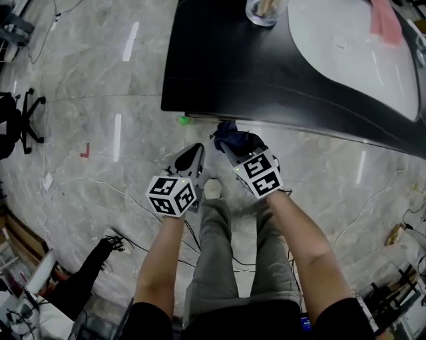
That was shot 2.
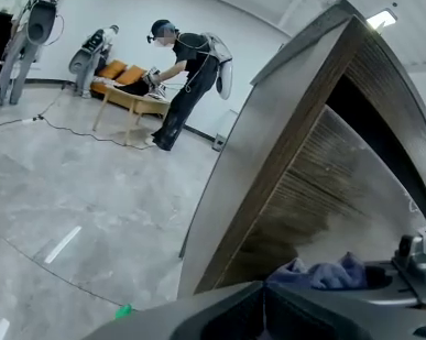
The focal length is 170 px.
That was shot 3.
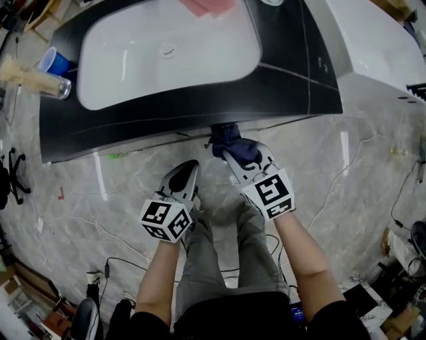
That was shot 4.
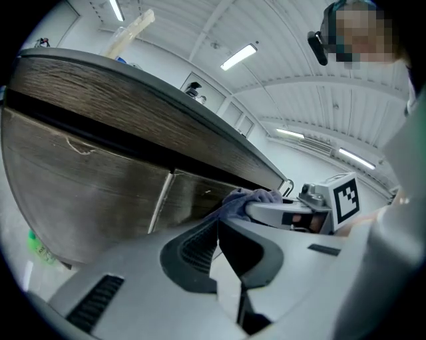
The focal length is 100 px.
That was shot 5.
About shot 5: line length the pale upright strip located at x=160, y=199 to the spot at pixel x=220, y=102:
4.21 metres
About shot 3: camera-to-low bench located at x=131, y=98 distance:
1.50 metres
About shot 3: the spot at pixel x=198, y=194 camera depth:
1.33 metres
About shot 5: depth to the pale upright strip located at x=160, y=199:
0.15 metres
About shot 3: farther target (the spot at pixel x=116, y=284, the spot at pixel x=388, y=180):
the spot at pixel x=116, y=284
